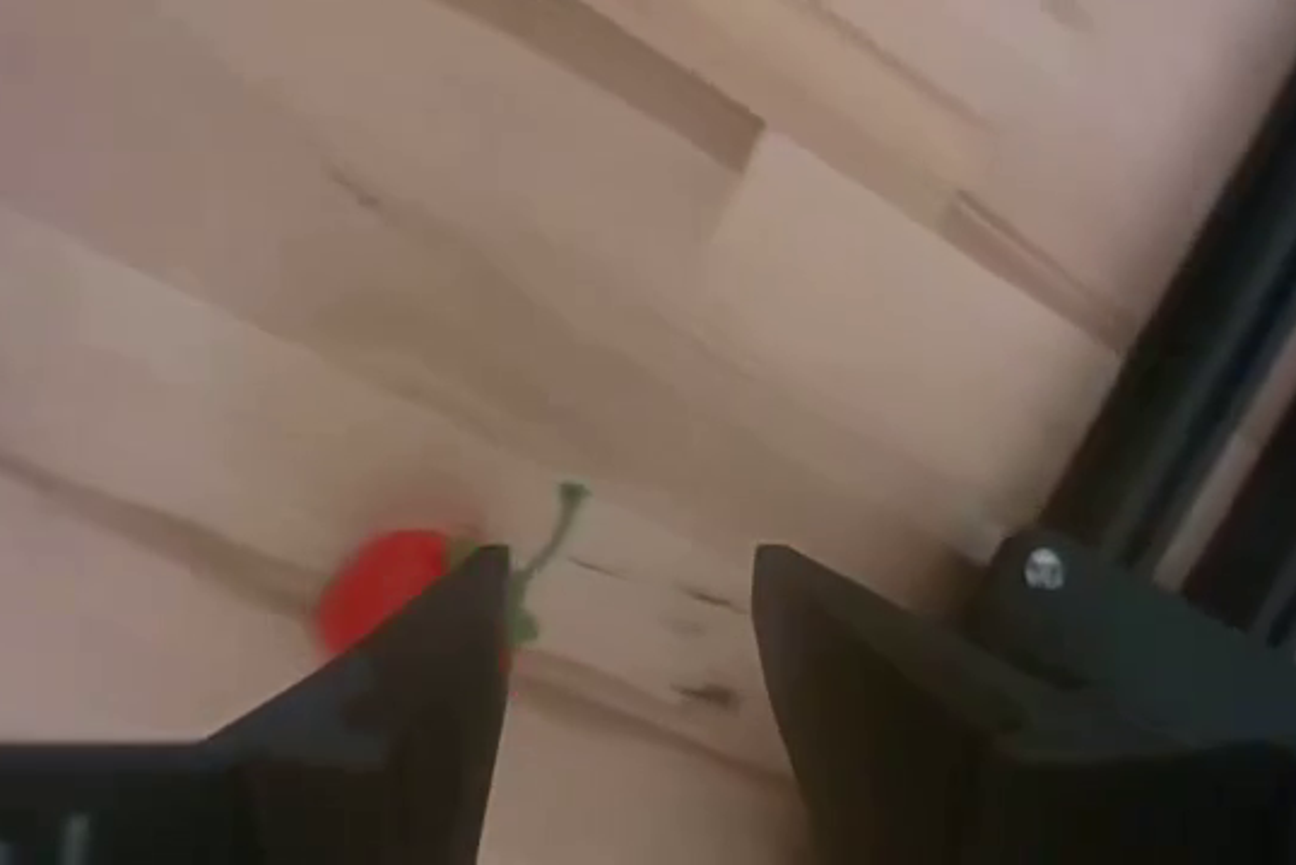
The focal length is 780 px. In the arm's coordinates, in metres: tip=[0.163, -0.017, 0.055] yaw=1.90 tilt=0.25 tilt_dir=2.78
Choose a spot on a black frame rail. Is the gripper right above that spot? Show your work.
Black frame rail: pixel (1227, 360)
Where the gripper would land: (559, 459)
Error right in the picture: about 0.178 m
Error up in the picture: about 0.023 m
Picture right, in the arm's axes = (cos(yaw), sin(yaw)) = (cos(1.90), sin(1.90)) = (-0.323, 0.946)
Picture up, in the arm's axes = (-sin(yaw), cos(yaw)) = (-0.946, -0.323)
Move = error right * picture right + error up * picture up = 0.178 * (-0.323, 0.946) + 0.023 * (-0.946, -0.323) = (-0.079, 0.161) m
Target = tip + move = (0.163, -0.017) + (-0.079, 0.161) = (0.084, 0.144) m
Distance to move = sqrt((-0.079)^2 + 0.161^2) = 0.179 m
Lined up (within 0.02 m)? 0.179 >= 0.02, so no
